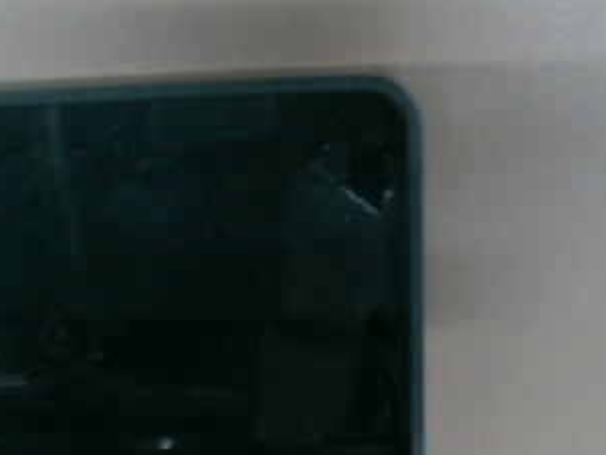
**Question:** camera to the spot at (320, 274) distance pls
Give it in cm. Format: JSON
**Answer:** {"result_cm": 32.4}

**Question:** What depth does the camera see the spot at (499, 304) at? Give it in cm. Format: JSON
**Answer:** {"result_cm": 32.0}

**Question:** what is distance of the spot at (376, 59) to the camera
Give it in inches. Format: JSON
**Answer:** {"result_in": 11.7}

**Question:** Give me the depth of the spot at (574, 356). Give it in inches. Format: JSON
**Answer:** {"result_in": 12.7}

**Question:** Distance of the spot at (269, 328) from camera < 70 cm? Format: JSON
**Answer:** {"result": true}

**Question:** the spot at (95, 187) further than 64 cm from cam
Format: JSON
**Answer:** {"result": false}

